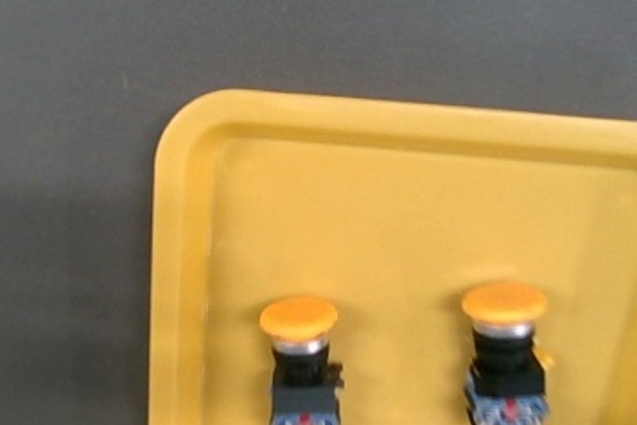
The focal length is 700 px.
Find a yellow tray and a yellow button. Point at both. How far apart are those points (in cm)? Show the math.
Yellow tray: pixel (383, 208), depth ≈ 34.7 cm
Yellow button: pixel (298, 320), depth ≈ 34.1 cm
Gap in the image plane ≈ 7.0 cm
Depth gap = 34.7 - 34.1 = 0.6 cm
Distance = sqrt(gap in the image plane^2 + depth gap^2) = sqrt(7.0^2 + 0.6^2) = 7.0 cm
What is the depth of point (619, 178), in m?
0.329
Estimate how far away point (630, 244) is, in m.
0.339
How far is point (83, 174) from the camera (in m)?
0.361
